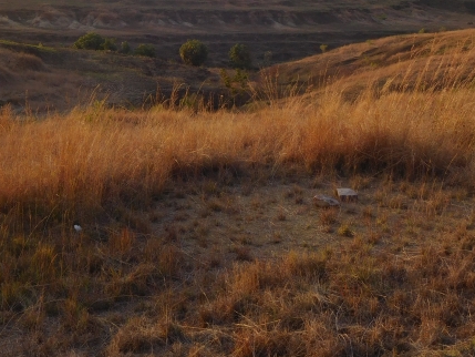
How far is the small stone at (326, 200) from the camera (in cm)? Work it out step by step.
Edge pixels: (312, 198), (340, 205)
True size ≈ 22.8 cm
Size in pixels = sqrt((340 - 312)^2 + (205 - 198)^2) = 29 px
Focal length ≈ 580 px
Depth = focal length * true size / size in pixels = 580 * 22.8 / 29 = 456.0 cm
